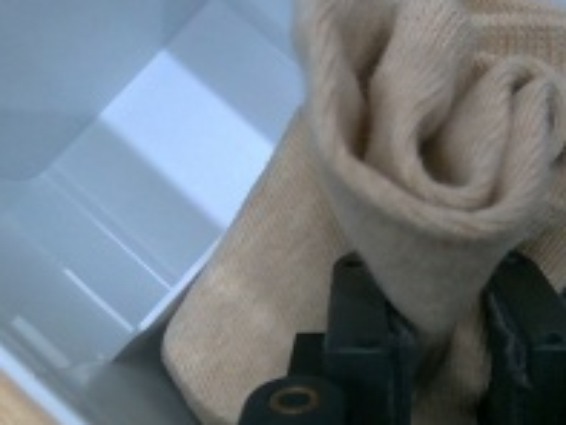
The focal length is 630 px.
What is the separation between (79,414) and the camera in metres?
0.09

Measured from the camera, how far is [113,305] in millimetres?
168

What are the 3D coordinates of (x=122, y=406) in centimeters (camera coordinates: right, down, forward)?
(-2.4, 3.0, 9.9)

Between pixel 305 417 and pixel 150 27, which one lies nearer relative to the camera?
pixel 305 417

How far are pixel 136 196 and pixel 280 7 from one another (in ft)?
0.20

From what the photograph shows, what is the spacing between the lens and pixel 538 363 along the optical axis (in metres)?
0.07

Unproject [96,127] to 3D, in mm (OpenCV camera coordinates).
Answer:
(-48, -22, 176)

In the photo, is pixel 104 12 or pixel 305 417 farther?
pixel 104 12

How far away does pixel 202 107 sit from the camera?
174mm

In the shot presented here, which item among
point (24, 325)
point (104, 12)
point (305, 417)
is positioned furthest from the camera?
point (104, 12)

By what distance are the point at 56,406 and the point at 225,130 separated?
0.325ft

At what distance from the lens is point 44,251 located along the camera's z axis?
167mm

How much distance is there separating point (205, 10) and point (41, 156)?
0.06 metres

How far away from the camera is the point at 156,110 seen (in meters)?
0.18

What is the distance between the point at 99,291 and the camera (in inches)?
6.62

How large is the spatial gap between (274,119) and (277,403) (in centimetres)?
11.5

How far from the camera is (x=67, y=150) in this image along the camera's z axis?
6.94 inches
